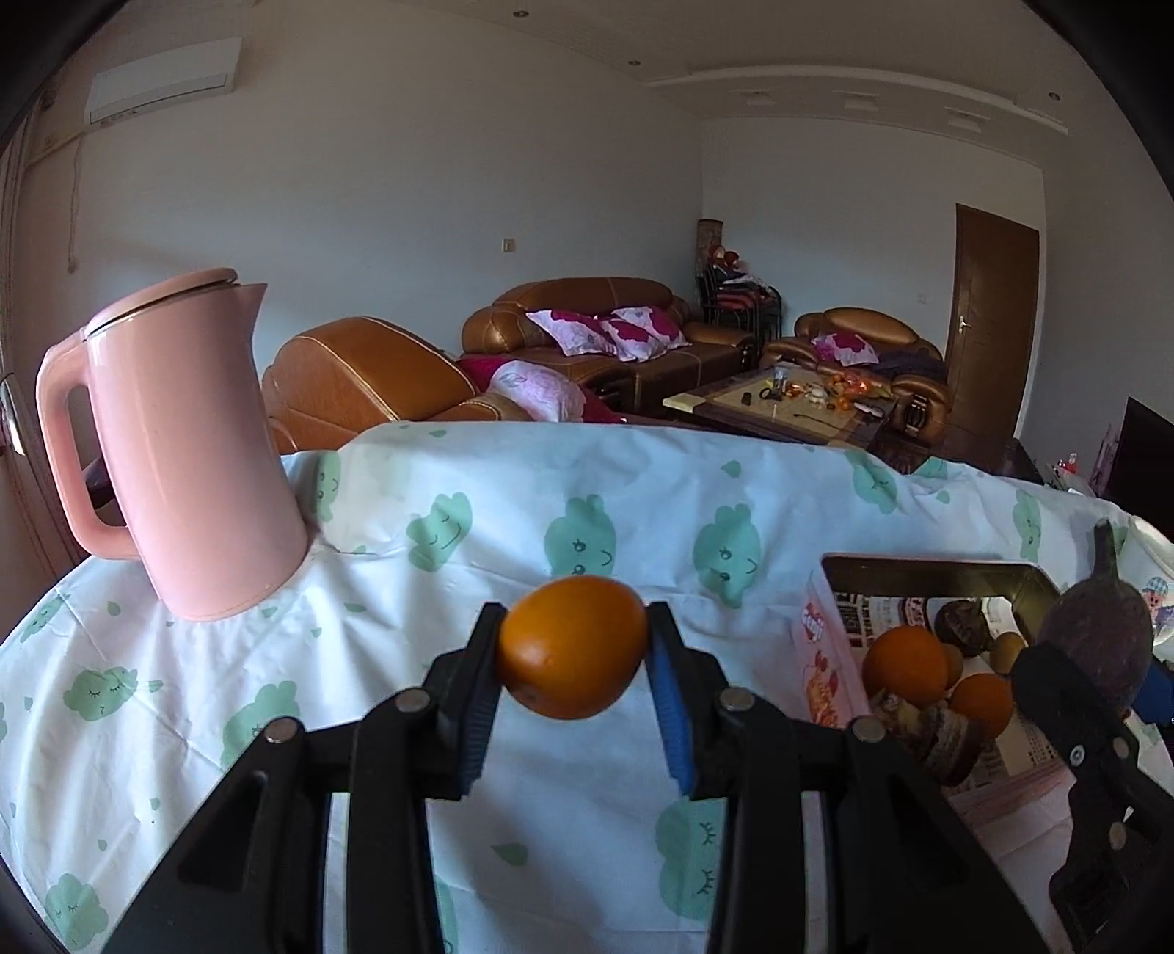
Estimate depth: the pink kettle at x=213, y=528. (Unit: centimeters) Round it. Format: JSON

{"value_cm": 22}

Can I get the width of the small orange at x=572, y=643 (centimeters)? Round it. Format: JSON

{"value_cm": 3}

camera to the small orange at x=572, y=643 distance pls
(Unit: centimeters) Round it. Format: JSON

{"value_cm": 9}

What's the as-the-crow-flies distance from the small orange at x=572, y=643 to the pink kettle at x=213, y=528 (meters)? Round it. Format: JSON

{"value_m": 0.26}

